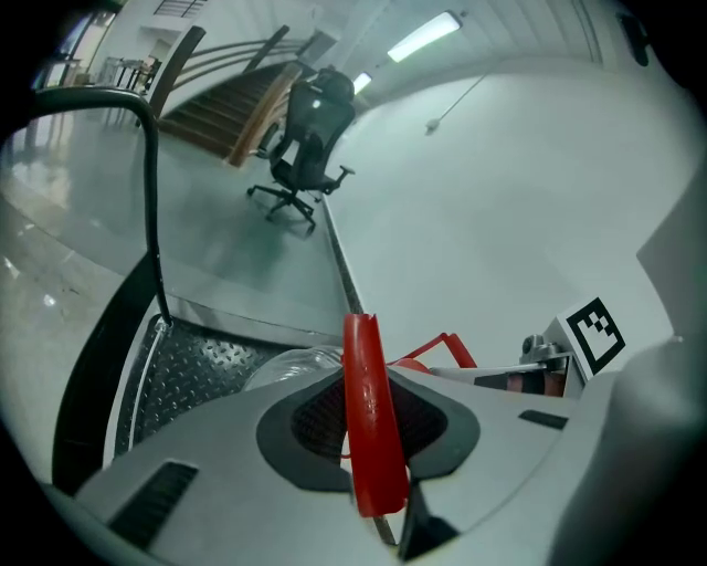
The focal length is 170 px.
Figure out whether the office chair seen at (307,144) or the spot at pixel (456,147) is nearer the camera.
spot at pixel (456,147)
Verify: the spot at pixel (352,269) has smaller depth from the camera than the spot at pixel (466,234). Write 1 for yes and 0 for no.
0
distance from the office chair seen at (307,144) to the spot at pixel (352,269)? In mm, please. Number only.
900
